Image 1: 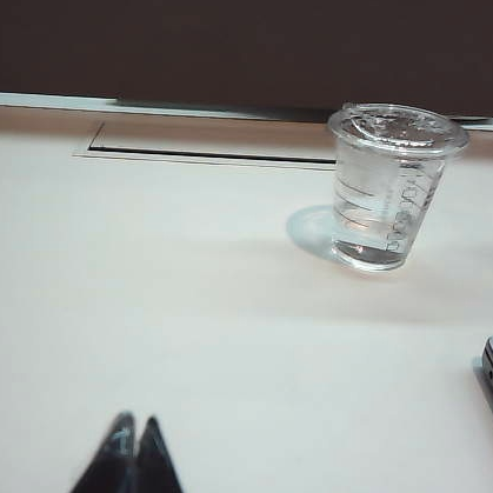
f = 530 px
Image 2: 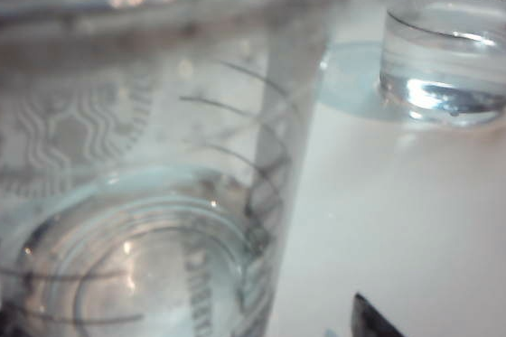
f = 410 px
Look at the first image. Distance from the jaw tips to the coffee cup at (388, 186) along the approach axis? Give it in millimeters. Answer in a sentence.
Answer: It's 288 mm.
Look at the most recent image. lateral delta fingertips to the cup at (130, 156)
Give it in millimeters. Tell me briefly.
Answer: 40 mm left, approximately.
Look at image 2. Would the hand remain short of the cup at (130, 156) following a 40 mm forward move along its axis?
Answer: Yes
